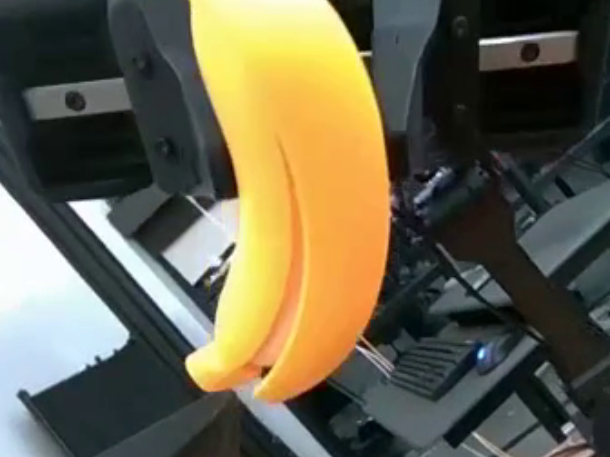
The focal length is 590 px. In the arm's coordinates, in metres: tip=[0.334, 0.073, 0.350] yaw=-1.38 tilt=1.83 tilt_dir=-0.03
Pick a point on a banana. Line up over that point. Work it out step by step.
Banana: pixel (280, 66)
Spot straight below the gripper: (424, 412)
Error right in the image ≈ 0.018 m (as if seen from straight overhead; perspective puts the point's pixel left of the landing spot)
Error up in the image ≈ -0.025 m (as if seen from straight overhead; perspective puts the point's pixel above the landing spot)
Image right, in the arm's axes = (cos(yaw), sin(yaw)) = (cos(-1.38), sin(-1.38)) = (0.190, -0.982)
Image up, in the arm's axes = (-sin(yaw), cos(yaw)) = (0.982, 0.190)
Move = error right × image right + error up × image up = 0.018 × (0.190, -0.982) + (-0.025) × (0.982, 0.190) = (-0.021, -0.022) m
New position = tip + move = (0.334, 0.073) + (-0.021, -0.022) = (0.313, 0.051) m
Distance to move = √((-0.021)² + (-0.022)²) = 0.030 m
Lined up before moving (within 0.02 m)? 0.030 ≥ 0.02, so no
